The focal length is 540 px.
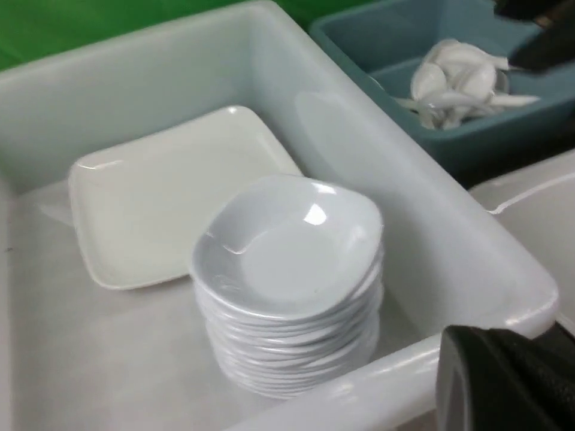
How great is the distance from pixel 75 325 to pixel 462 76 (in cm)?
51.6

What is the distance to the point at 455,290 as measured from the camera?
0.395 m

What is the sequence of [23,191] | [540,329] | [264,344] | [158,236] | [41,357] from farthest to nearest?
[23,191], [158,236], [41,357], [264,344], [540,329]

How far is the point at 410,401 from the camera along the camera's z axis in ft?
0.934

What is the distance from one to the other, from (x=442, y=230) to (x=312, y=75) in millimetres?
228

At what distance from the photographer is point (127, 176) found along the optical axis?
2.146 ft

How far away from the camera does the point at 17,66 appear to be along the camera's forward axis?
0.611 meters

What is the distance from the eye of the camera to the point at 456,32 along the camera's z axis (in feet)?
2.467

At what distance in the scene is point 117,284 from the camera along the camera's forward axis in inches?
20.44

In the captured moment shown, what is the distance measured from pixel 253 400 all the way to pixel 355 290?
153mm

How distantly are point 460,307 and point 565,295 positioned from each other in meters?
0.136

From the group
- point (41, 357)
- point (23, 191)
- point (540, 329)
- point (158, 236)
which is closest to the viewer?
point (540, 329)

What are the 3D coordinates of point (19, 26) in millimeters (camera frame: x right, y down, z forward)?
(-304, -215, 616)

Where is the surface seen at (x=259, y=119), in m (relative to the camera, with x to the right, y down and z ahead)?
(-0.034, -0.119, 0.668)

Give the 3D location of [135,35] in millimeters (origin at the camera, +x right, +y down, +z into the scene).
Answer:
(-176, -209, 630)

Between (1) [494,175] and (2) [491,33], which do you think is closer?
(1) [494,175]

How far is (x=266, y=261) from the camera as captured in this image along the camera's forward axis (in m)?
0.401

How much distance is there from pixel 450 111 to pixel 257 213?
318 millimetres

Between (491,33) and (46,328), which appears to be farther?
(491,33)

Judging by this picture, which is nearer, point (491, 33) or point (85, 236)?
point (85, 236)

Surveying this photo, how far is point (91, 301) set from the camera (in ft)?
1.759

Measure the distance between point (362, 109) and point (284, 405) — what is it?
0.272 meters

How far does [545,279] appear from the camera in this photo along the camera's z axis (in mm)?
322
